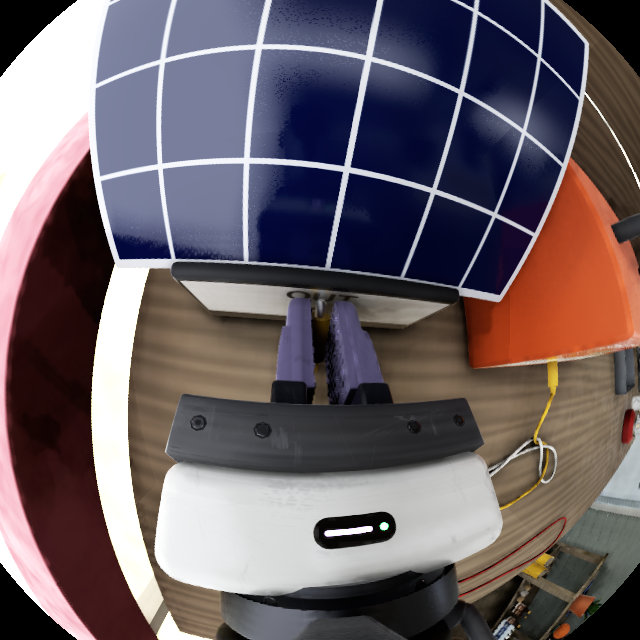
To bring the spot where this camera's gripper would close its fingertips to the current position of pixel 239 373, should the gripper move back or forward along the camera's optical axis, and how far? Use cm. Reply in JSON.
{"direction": "forward", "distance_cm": 4.2}

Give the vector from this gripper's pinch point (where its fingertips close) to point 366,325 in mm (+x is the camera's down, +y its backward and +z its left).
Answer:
(0, -54, -37)

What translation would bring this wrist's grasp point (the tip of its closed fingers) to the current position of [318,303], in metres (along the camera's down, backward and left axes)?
(-0.012, 0.007, 0.000)

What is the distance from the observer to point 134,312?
58.71 inches

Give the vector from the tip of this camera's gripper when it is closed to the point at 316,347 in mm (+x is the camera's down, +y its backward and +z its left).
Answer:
(11, 1, 1)

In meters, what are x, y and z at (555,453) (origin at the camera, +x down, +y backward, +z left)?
(0.193, -0.190, -0.340)

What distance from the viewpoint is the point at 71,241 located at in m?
0.097

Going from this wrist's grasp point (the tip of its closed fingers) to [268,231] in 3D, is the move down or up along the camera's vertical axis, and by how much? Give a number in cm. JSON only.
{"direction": "up", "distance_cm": 4.2}

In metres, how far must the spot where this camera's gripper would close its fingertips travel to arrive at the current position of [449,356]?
0.143

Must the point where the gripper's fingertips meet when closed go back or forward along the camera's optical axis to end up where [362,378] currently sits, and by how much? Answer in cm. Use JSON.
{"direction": "back", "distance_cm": 4.8}

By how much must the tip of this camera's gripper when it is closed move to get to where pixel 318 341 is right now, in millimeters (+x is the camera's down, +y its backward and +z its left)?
(8, 2, 0)

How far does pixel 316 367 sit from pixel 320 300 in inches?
1.62

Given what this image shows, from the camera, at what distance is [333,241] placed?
0.335 feet

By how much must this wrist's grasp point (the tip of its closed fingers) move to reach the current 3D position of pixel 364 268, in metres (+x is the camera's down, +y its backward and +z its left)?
(-0.029, 0.019, -0.022)

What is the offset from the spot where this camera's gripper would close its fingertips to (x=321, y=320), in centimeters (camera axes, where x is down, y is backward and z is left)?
(-0.4, 0.7, -0.2)

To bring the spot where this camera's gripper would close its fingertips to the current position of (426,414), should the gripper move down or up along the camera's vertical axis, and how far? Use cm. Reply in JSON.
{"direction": "down", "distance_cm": 2.6}

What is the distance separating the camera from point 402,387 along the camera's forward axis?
0.618 feet

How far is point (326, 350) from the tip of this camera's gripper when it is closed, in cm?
1.4
